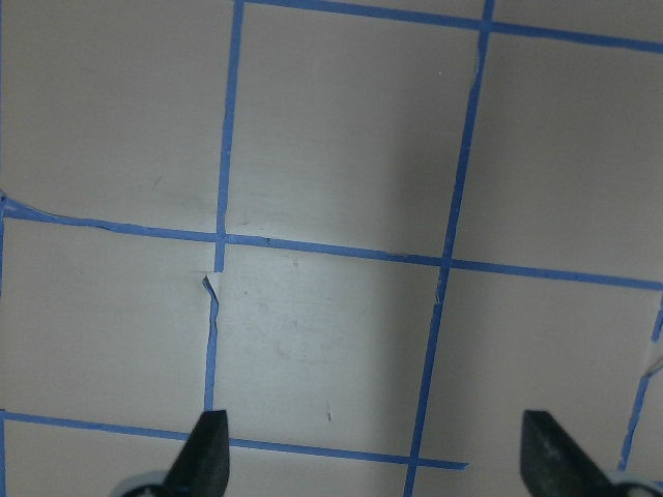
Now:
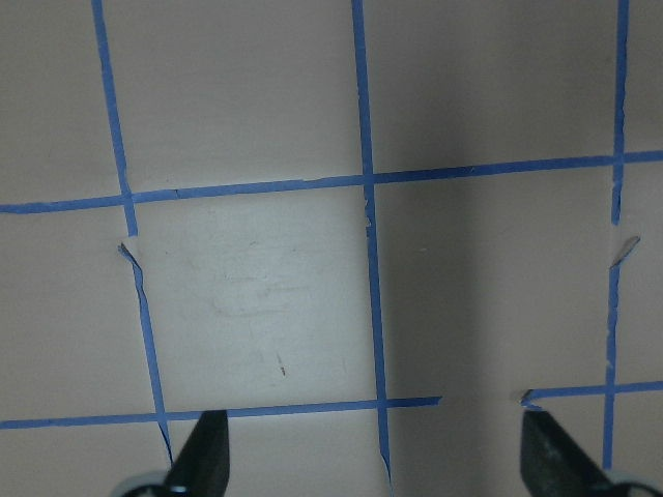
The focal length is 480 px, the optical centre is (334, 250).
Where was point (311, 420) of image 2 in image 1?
[344, 465]
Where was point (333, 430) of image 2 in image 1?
[362, 477]
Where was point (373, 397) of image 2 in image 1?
[406, 453]
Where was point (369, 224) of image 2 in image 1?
[437, 301]
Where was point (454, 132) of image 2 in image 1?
[531, 235]
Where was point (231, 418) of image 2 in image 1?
[271, 451]
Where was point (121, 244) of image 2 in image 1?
[205, 278]
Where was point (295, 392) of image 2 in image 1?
[336, 438]
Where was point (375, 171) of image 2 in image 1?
[453, 257]
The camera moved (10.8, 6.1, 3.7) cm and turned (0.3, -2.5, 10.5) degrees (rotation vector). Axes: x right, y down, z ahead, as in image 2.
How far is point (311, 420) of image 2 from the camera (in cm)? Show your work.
Match in image 1: (344, 465)
Lens distortion: small
Without the rotation = (344, 465) rotated by (-0.3, 2.5, -10.5) degrees = (404, 461)
Shift in x = 404 - 311 = 93 px
Pixels from centre = 404 - 334 = 70 px
Depth = (focal length * move right - pixels from centre * move ahead) / shift = (480 * 10.8 - 70 * 3.7) / 93 = (5184 - 259) / 93 = 4925 / 93 = 53.0 cm
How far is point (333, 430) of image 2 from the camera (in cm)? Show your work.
Match in image 1: (362, 477)
Lens distortion: small
Without the rotation = (362, 477) rotated by (-0.3, 2.5, -10.5) degrees = (425, 470)
Shift in x = 425 - 333 = 92 px
Pixels from centre = 425 - 334 = 91 px
Depth = (focal length * move right - pixels from centre * move ahead) / shift = (480 * 10.8 - 91 * 3.7) / 92 = (5184 - 336.7) / 92 = 4847.3 / 92 = 52.7 cm
